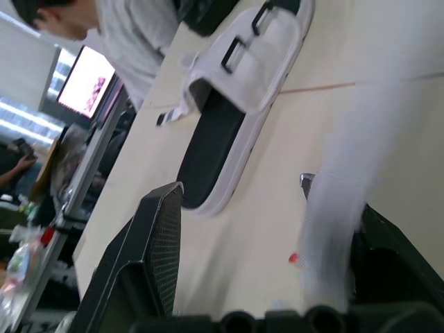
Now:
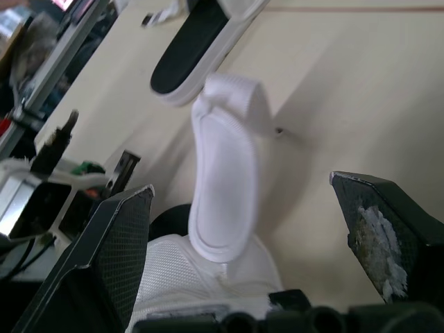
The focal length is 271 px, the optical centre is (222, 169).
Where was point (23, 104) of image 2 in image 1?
[64, 210]
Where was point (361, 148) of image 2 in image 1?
out of view
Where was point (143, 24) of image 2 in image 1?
[158, 124]
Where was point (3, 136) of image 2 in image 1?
[49, 246]
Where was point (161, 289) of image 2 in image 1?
out of view
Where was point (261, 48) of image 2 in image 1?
[290, 139]
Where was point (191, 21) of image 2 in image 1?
[205, 119]
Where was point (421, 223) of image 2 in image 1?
on the gripper
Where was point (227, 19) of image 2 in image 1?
[244, 113]
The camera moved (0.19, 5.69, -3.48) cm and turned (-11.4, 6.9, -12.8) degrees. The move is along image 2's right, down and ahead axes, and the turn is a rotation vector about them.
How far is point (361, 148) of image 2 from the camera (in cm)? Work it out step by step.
Same point in image 1: out of view, so can't triangulate
Estimated depth ≈ 15.9 cm
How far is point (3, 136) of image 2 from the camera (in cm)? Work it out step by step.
Same point in image 1: (49, 246)
Lens distortion: small
Without the rotation = (49, 246) rotated by (11.4, -6.9, 12.8) degrees = (-4, 149)
Disparity in y = 149 - 136 = 13 px
Pixels from centre = 149 - 169 = -20 px
Depth = (focal length × move down - pixels from centre × move ahead) / disparity = (271 × 5.69 - (-20) × (-3.48)) / 13 = (1541.99 - 69.6) / 13 = 1472.39 / 13 = 113.3 cm
